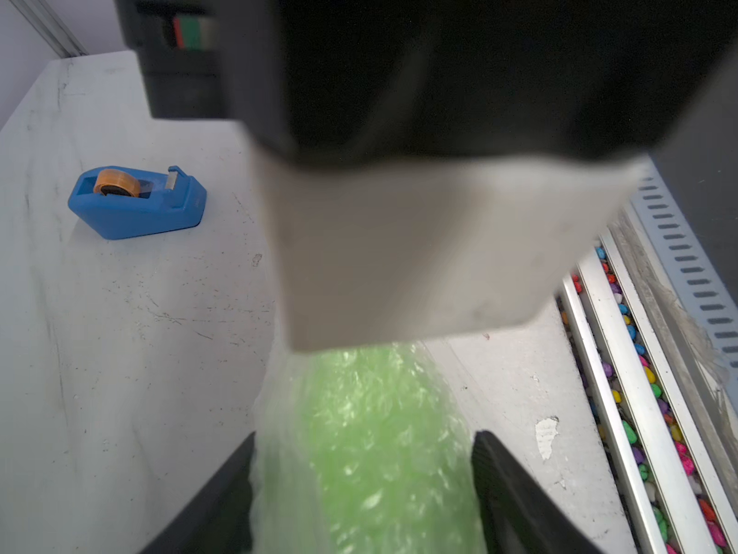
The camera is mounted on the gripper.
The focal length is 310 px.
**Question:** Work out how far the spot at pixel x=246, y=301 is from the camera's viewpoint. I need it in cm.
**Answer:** 31

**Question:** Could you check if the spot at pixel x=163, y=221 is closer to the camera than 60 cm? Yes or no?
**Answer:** yes

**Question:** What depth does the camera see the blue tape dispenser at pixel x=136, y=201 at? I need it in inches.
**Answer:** 13

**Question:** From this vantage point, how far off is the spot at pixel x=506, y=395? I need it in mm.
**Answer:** 242

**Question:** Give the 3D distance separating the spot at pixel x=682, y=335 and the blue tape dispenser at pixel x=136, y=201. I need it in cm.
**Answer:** 52

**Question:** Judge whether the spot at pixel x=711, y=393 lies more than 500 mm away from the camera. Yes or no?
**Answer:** no

